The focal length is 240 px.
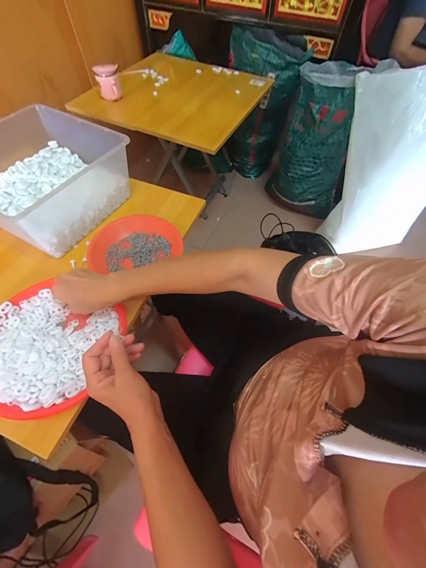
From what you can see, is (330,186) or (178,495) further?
(330,186)

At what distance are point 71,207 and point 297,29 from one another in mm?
1058

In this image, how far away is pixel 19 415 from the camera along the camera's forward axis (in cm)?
35.3

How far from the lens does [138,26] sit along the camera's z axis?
3.362ft

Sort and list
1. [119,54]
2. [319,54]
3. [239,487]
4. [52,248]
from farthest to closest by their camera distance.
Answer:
[119,54] → [319,54] → [52,248] → [239,487]

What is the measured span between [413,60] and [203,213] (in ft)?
3.629

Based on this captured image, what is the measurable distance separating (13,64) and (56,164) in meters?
0.478

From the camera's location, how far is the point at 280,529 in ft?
0.780

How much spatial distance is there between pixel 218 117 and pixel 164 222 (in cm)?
91.4

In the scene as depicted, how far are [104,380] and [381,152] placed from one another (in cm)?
120.8

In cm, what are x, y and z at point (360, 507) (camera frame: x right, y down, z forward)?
(12.8, 19.3, 20.9)

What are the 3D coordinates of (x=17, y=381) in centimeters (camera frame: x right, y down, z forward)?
(-30.2, 15.0, 37.3)

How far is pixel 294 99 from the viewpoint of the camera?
1062 millimetres

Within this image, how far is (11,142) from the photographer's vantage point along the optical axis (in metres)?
0.561

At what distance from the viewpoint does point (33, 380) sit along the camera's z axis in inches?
14.83

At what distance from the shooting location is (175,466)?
0.303 m

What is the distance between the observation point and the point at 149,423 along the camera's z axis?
306 mm

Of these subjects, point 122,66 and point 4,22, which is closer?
point 4,22

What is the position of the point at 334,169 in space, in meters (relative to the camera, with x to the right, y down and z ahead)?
(0.515, -0.484, 1.026)

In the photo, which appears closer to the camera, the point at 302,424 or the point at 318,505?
the point at 318,505

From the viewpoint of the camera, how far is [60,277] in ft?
1.292

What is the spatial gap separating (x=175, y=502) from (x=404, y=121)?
118.1 cm

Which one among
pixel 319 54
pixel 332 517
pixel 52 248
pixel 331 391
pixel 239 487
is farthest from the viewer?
pixel 319 54
